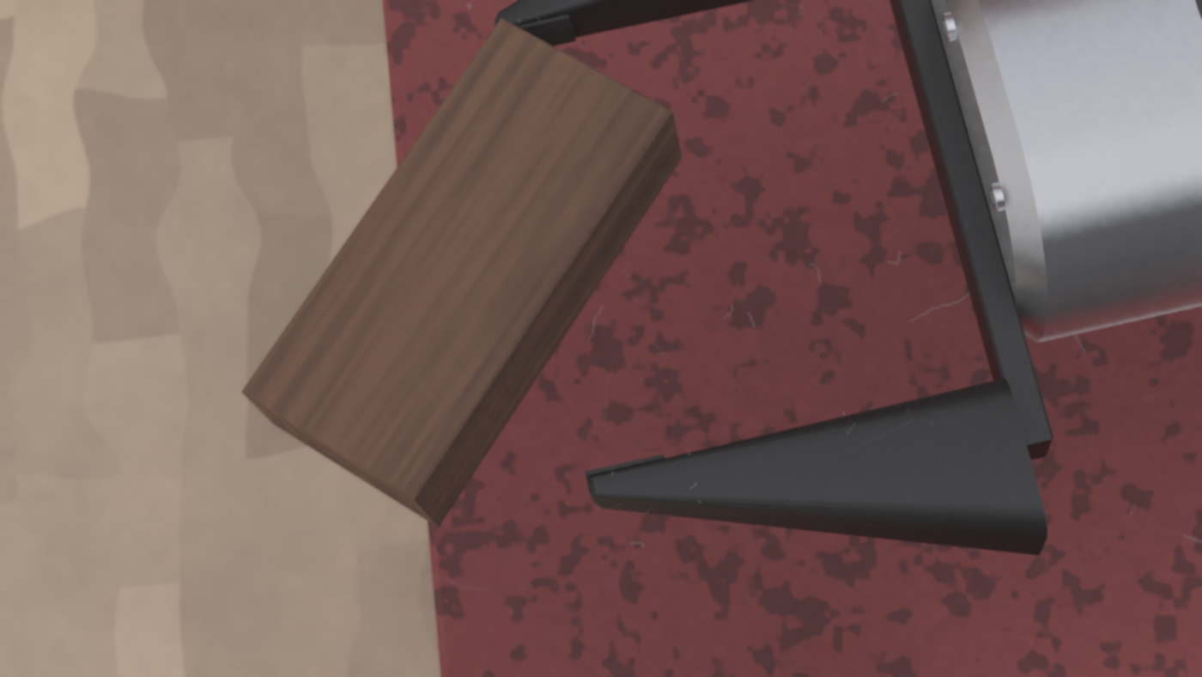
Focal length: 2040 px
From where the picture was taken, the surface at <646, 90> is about 51.3cm away.
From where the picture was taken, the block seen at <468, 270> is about 37.6cm away.
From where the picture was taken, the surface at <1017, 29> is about 36.0cm away.
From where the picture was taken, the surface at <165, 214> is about 122.1cm away.
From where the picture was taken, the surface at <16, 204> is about 122.2cm away.
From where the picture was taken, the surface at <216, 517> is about 118.4cm away.
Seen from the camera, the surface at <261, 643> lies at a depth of 117.0cm.
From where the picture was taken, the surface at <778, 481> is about 36.1cm away.
